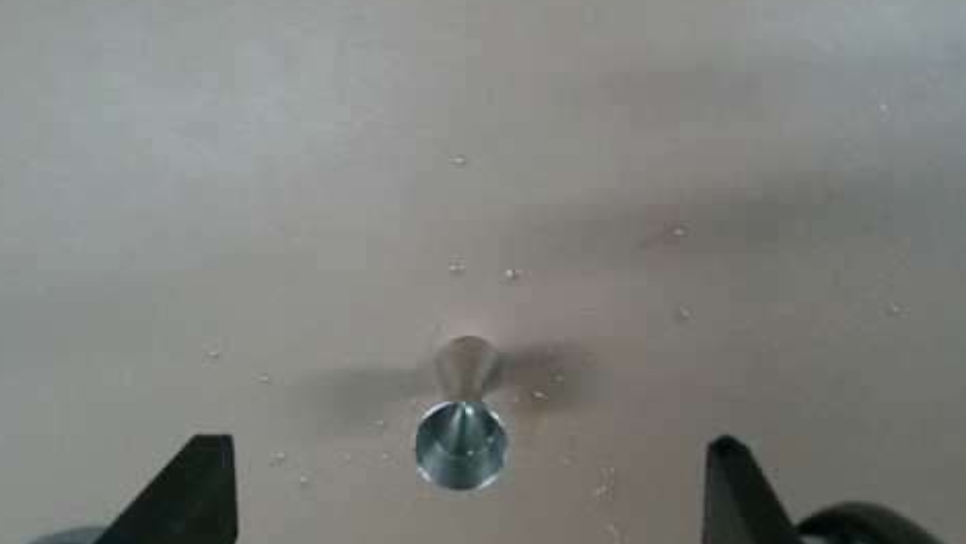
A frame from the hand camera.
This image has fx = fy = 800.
Is the fingertip distance to the shiny steel cone-shaped cup shorter than 5.3 inches? Reply YES or NO. NO
